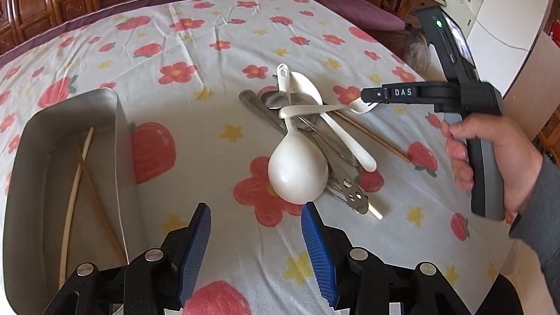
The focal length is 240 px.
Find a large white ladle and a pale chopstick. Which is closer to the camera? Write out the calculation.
Large white ladle: pixel (297, 165), depth ≈ 19.9 cm
Pale chopstick: pixel (90, 133), depth ≈ 22.4 cm
Comparison: 19.9 < 22.4
Closer to the camera: large white ladle
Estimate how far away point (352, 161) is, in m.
0.24
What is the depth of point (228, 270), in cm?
16.4
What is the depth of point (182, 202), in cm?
19.5
